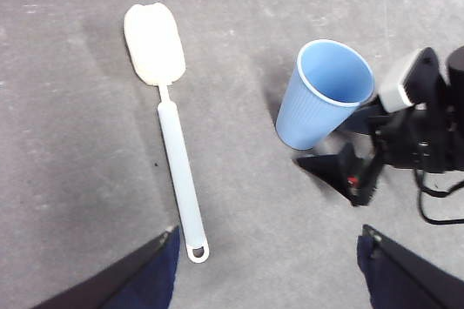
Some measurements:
TCP advance needed to reach the cup brush at (172, 143)	25.8 cm
sideways offset of the cup brush at (172, 143) from fingertips	left by 9.7 cm
